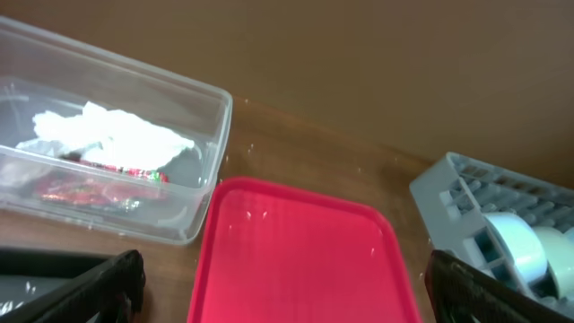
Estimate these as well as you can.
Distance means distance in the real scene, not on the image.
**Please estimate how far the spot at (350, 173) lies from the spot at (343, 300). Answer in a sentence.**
That's roughly 24.8 centimetres.

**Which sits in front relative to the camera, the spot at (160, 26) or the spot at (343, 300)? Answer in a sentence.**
That's the spot at (343, 300).

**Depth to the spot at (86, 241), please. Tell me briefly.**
Maybe 30.9 centimetres.

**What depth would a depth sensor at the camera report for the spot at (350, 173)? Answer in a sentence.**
The spot at (350, 173) sits about 56.3 centimetres away.

